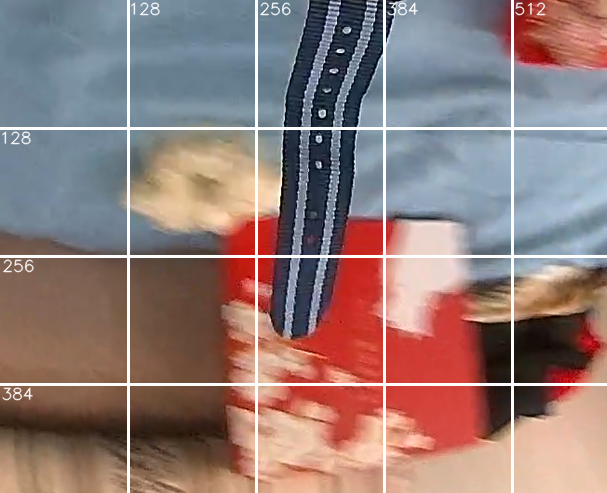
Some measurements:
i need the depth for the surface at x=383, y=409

Approximately 50.4 cm.

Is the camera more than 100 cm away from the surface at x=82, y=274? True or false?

False.

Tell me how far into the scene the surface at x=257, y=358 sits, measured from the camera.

Approximately 48.1 cm.

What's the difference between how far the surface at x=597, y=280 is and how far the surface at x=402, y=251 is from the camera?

Approximately 18.9 cm.

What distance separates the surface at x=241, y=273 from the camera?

Approximately 49.1 cm.

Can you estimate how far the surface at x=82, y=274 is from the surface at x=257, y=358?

Approximately 19.4 cm.

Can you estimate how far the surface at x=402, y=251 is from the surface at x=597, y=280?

Approximately 36.8 cm.

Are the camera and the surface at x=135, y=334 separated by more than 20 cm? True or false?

True.

